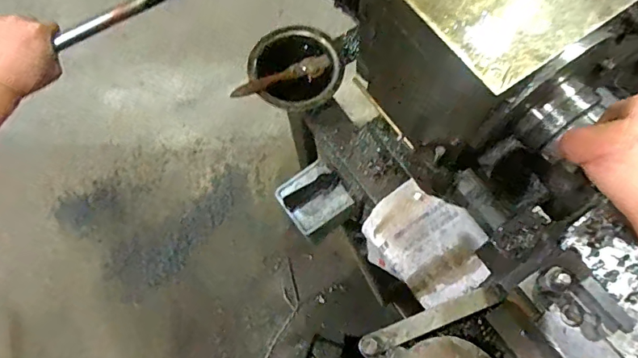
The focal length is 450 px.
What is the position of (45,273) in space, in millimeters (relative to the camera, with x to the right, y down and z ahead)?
(-823, 286, 1365)

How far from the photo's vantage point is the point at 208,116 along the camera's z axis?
150.0 cm

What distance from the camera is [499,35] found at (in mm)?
364

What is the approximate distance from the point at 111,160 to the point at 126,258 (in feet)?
1.044

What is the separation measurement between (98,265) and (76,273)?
69mm

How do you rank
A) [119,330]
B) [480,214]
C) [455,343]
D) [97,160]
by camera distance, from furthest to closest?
[97,160], [119,330], [480,214], [455,343]

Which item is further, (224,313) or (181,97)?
(181,97)

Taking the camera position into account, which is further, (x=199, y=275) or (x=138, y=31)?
(x=138, y=31)

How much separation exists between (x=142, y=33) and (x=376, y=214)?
125.5cm

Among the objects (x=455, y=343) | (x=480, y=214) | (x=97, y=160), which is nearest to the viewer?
(x=455, y=343)

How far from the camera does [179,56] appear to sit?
161.7 centimetres

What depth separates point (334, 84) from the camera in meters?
0.639

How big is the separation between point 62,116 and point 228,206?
1.946 feet

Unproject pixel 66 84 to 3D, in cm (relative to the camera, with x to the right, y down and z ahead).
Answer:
(-79.3, -29.8, 142.4)

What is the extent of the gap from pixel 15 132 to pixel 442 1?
137.8cm

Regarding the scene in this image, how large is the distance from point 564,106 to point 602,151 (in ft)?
0.276

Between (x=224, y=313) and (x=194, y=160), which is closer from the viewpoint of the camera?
(x=224, y=313)

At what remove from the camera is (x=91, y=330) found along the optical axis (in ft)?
4.274

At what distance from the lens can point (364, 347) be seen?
1.302 ft

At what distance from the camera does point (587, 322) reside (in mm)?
387

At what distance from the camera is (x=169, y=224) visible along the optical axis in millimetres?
1398

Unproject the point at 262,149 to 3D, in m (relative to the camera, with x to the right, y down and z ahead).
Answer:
(-0.180, -0.093, 1.436)

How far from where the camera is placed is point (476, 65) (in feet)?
1.157
